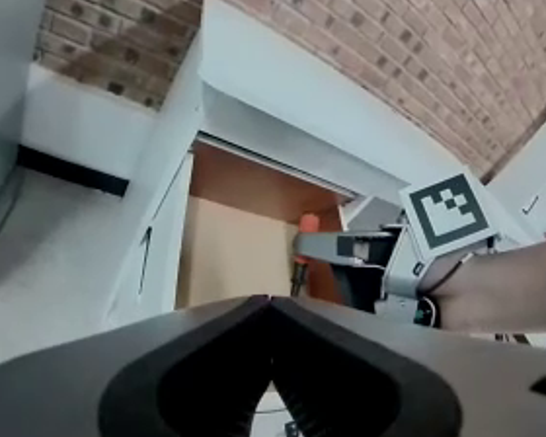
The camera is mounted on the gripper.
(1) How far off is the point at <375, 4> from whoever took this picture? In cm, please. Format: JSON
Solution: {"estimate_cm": 72.6}
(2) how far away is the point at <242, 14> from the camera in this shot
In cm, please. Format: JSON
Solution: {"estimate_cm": 65.6}
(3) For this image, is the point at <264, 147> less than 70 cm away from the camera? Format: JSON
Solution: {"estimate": true}
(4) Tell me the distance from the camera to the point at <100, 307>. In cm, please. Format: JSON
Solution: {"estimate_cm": 76.0}
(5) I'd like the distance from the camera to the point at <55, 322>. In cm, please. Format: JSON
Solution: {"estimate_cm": 66.6}
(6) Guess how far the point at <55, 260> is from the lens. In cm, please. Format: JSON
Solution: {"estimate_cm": 74.8}
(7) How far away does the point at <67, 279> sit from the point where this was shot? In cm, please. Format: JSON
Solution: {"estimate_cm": 74.2}
